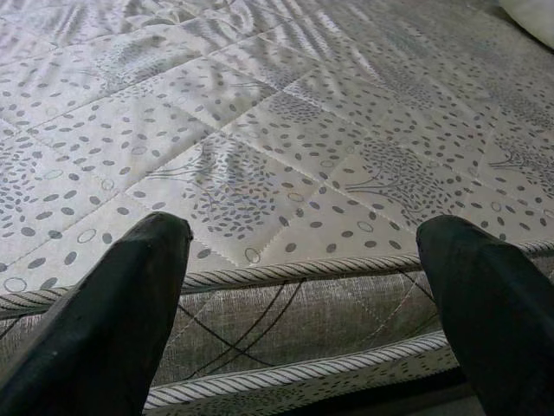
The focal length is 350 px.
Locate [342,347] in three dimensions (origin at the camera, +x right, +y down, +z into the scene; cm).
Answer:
(4.0, 9.0, 22.5)

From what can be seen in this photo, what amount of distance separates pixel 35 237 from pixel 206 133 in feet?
0.464

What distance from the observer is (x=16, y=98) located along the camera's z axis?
0.279 meters

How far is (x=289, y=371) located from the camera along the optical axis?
222mm

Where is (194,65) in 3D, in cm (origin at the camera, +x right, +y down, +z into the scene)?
(-8.7, -14.4, 36.2)

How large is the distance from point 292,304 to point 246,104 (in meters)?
0.197

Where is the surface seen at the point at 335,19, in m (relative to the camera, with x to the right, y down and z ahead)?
(0.086, -0.283, 0.536)

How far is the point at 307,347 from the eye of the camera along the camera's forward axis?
216mm

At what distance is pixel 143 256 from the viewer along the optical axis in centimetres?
7.1

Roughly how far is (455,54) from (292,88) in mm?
320

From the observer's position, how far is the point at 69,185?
22.7 centimetres

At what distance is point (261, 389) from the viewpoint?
0.740 feet

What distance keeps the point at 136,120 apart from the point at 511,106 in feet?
1.406

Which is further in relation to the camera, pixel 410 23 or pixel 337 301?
pixel 410 23

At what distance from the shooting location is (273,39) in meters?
0.443

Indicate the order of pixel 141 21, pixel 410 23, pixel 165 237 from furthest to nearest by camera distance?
pixel 410 23, pixel 141 21, pixel 165 237

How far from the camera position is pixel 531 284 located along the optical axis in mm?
65

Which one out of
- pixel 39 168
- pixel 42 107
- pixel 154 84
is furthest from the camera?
pixel 154 84

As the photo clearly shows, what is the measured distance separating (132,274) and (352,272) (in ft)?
0.558

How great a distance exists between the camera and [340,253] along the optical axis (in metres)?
0.225

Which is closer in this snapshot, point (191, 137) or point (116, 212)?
point (116, 212)

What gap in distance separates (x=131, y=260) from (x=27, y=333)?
5.66 inches

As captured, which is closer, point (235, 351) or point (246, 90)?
point (235, 351)
